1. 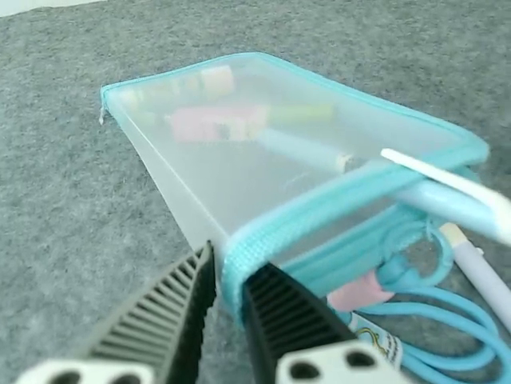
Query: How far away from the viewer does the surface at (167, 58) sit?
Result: 30.7 centimeters
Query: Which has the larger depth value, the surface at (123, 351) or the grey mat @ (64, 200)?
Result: the grey mat @ (64, 200)
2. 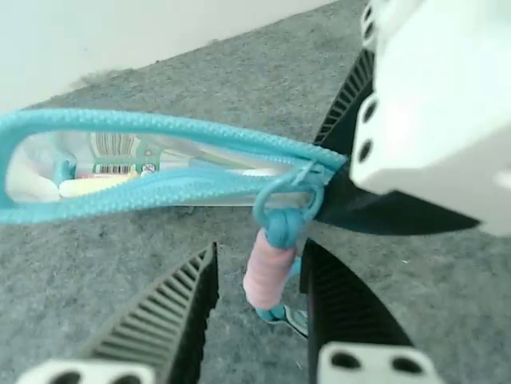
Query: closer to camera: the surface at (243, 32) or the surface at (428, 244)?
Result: the surface at (428, 244)
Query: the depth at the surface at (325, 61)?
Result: 34.0 centimeters
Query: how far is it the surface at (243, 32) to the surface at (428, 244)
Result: 30.5 centimeters
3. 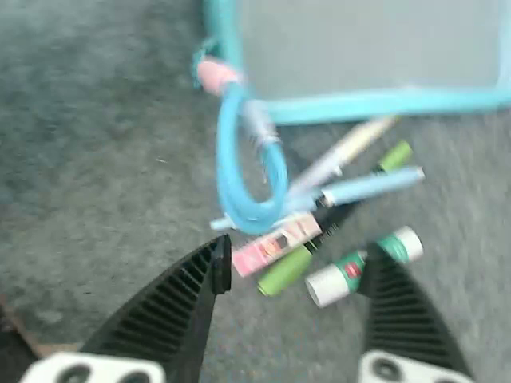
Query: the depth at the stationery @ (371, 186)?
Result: 23.4 centimeters
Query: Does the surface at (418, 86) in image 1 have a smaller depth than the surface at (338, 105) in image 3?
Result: nope
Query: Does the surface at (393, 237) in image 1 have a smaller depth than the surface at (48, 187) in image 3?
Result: yep
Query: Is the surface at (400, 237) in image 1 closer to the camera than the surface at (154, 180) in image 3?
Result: yep
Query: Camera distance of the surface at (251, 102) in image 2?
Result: 32.2 centimeters
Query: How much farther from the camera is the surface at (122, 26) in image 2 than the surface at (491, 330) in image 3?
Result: 8.7 centimeters
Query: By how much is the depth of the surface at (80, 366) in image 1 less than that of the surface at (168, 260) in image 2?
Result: 16.8 centimeters
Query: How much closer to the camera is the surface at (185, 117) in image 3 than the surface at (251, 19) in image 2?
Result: 17.9 centimeters
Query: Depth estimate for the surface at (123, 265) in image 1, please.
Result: 19.8 centimeters
